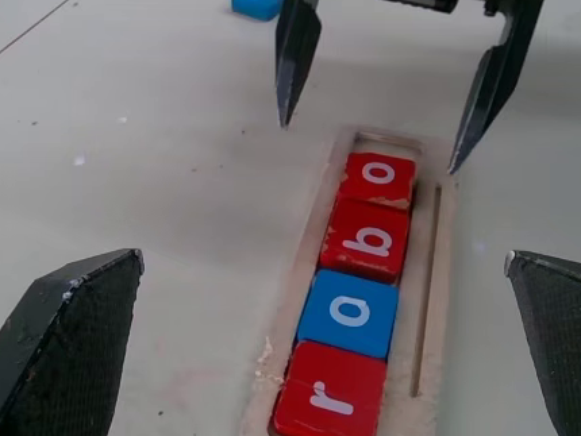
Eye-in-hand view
<question>Let me check the distance from the point at [80, 16] to the wooden tray at [428, 311].
A: 28.4 centimeters
B: 104.3 centimeters
C: 43.8 centimeters
D: 67.6 centimeters</question>
<answer>A</answer>
<question>How far off is the wooden tray at [428, 311] from whoever took this picture?
A: 19.0 centimeters
B: 38.4 centimeters</question>
<answer>A</answer>
<question>If I'm looking through this camera, how far away is the point at [80, 16]?
A: 33.2 centimeters
B: 58.1 centimeters</question>
<answer>A</answer>
<question>I'd like to know which is nearer the camera: the point at [106, 123] or the point at [374, 311].
A: the point at [106, 123]
B: the point at [374, 311]</question>
<answer>B</answer>
<question>What's the depth to the point at [231, 374]?
A: 8.7 centimeters
B: 17.4 centimeters
C: 4.4 centimeters
D: 2.2 centimeters</question>
<answer>B</answer>
